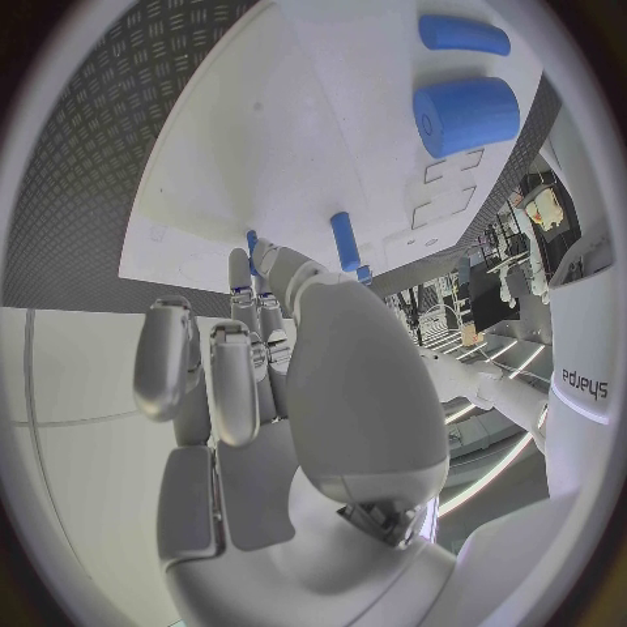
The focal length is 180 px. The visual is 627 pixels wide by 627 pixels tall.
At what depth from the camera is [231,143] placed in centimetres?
6.6

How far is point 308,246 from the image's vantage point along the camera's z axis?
0.592 feet

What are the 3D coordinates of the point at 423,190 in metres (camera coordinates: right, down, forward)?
(0.103, -0.086, 0.120)

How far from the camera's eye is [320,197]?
0.396 feet

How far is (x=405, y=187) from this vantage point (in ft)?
0.415

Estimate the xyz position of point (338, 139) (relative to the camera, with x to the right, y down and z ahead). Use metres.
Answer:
(0.018, -0.077, 0.079)

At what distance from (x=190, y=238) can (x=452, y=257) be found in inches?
22.14

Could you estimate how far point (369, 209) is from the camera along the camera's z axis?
14.8cm

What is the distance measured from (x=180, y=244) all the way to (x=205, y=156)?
91 mm

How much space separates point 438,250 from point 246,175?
0.356m

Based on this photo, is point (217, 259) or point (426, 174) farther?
point (217, 259)

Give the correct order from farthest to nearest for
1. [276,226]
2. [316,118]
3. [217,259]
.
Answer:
[217,259], [276,226], [316,118]

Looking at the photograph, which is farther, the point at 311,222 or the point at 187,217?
the point at 311,222

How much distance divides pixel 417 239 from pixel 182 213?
28.0cm

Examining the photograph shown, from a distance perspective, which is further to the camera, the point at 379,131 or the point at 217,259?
the point at 217,259

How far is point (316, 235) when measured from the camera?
0.546 feet

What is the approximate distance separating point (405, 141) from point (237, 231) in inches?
5.37

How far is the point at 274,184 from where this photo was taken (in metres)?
0.099

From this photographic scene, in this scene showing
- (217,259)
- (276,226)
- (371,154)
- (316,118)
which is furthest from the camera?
(217,259)

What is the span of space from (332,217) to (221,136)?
0.101 metres

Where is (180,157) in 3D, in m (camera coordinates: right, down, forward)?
(-0.062, -0.062, 0.061)

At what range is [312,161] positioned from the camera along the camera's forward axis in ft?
0.295

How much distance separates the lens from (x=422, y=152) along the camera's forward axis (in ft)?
0.301
